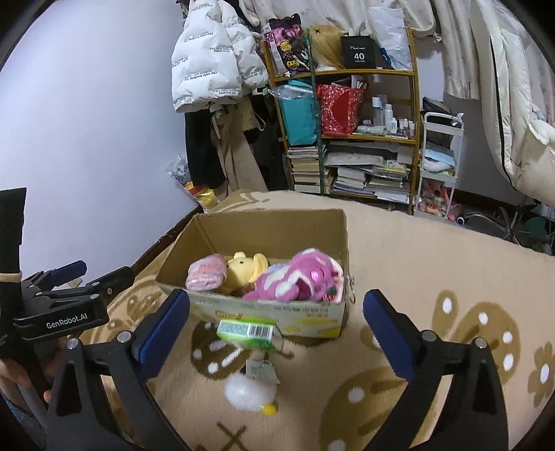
Query: Camera-to-point (247, 337) range? (Unit: mm) Format: JSON
Result: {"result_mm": 238}
Query: Measure point (131, 247) to point (218, 341), straight line. (Unit: mm) Format: JSON
Result: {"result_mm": 1077}
Query: Is the distance from the camera to point (163, 69) smaller than the distance from the camera to point (218, 341)? Format: JSON
Result: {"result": false}
Query: Does point (131, 247) lie farther from the camera than point (390, 337)? Format: JSON
Result: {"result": true}
Query: Give me the range from the camera to point (422, 83). (Unit: mm) Format: JSON
Result: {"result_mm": 733}
Query: What depth would a depth sensor at the camera report for point (291, 179)? (Unit: mm) Format: JSON
Result: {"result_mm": 1183}
Query: Point (291, 179) and point (390, 337): distance? (Unit: mm) Format: JSON
Result: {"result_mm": 1160}
